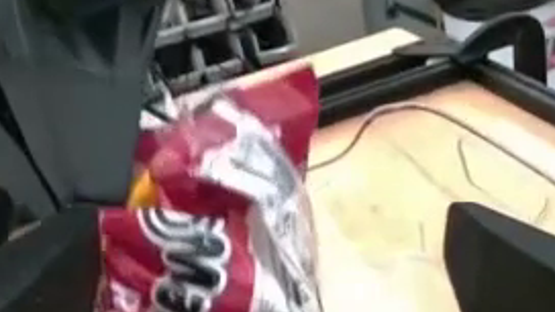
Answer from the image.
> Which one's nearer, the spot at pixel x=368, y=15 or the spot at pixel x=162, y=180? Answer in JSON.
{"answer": "spot at pixel x=162, y=180"}
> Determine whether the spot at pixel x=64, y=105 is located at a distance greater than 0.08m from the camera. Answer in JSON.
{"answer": true}
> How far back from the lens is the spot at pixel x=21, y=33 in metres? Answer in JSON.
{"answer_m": 0.128}
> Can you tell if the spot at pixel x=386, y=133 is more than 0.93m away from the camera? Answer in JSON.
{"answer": false}
